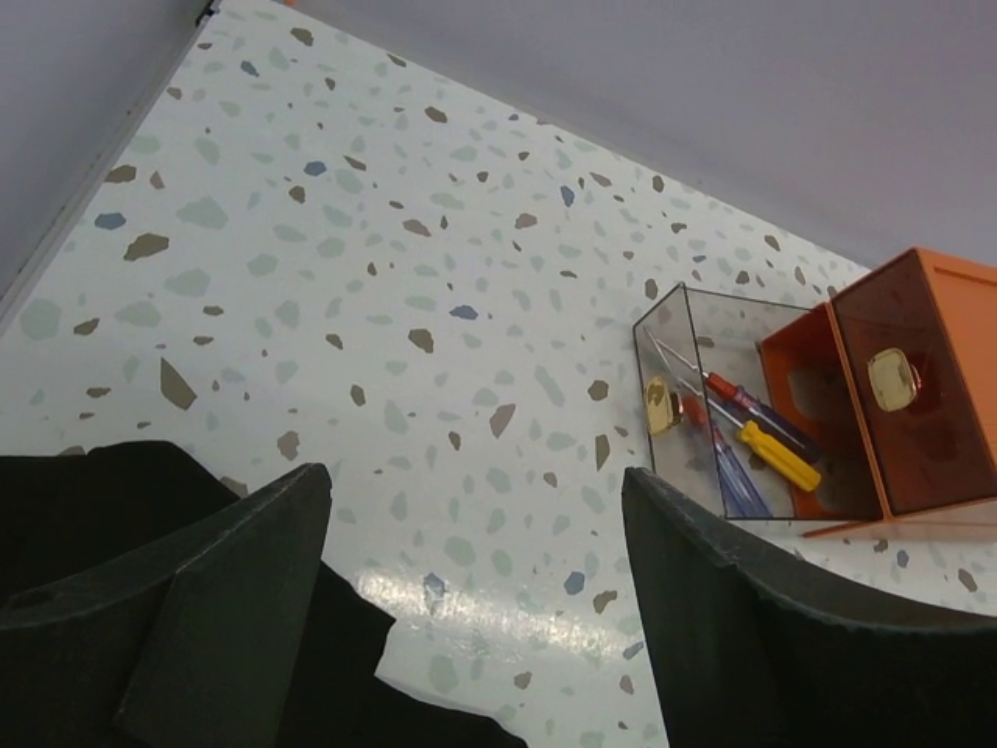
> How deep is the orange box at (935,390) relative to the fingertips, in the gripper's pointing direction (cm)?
15.6cm
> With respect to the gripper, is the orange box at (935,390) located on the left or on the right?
right
